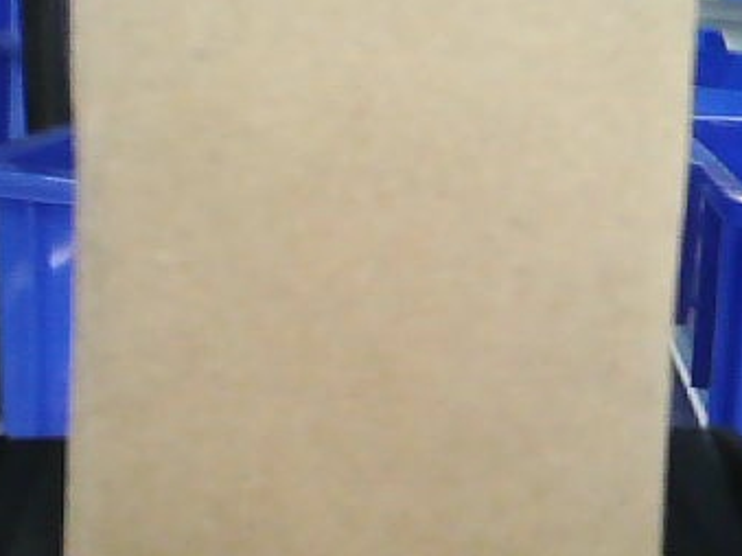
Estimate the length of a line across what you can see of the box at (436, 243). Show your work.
Real span ~ 4.7 cm
Endpoints: (76, 239), (676, 246)
Span in pixels = sqrt((676 - 76)**2 + (246 - 239)**2) = 600 px
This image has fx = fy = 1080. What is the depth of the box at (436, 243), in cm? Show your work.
Depth = focal length * real span / span in pixels = 1080 * 4.7 / 600 = 8.5 cm
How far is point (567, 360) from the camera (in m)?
0.09
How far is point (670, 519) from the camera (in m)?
0.09
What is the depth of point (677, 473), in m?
0.10
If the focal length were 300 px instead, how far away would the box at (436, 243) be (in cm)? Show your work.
Depth = focal length * real span / span in pixels = 300 * 4.7 / 600 = 2.4 cm
